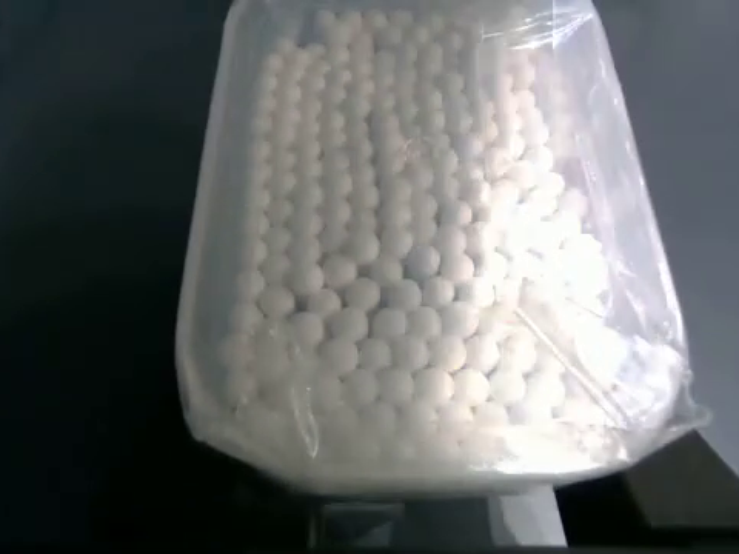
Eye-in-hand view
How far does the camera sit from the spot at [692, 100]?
17.6 cm
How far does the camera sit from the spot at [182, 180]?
17.1 cm
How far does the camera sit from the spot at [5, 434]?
13.2 cm
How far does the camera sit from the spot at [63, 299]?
15.0 cm
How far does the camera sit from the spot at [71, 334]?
14.6 cm
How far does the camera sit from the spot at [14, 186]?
16.2 cm
